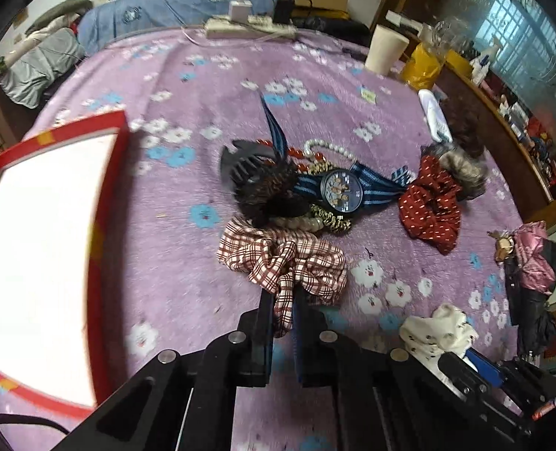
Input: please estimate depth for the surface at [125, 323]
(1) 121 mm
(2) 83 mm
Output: (1)
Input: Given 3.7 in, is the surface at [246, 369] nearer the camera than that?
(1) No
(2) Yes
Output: (2)
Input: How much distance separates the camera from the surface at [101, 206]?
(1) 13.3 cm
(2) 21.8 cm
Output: (1)
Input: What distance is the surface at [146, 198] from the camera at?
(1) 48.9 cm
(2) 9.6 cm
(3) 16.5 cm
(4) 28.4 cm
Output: (3)
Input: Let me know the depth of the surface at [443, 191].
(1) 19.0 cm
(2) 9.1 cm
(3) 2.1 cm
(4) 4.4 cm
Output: (1)
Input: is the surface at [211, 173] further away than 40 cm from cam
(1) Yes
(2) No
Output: (2)
